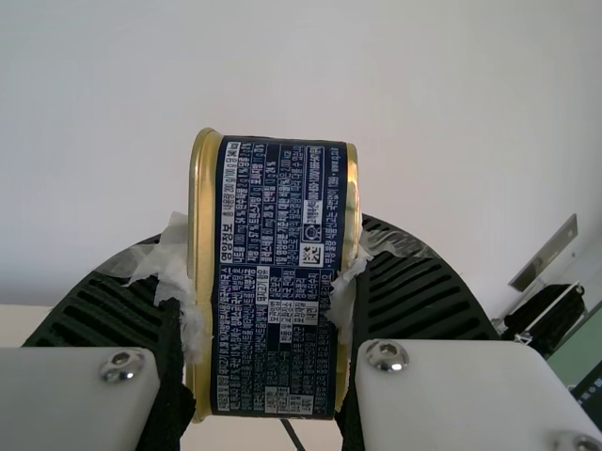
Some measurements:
How long is it, the can located at <275, 225>? In millimetres, please.
~79 mm

What's the can located at <275, 225>'s width? In millimetres, please.
~40 mm

distance camera the can located at <275, 225>
In millimetres, please.
~101 mm

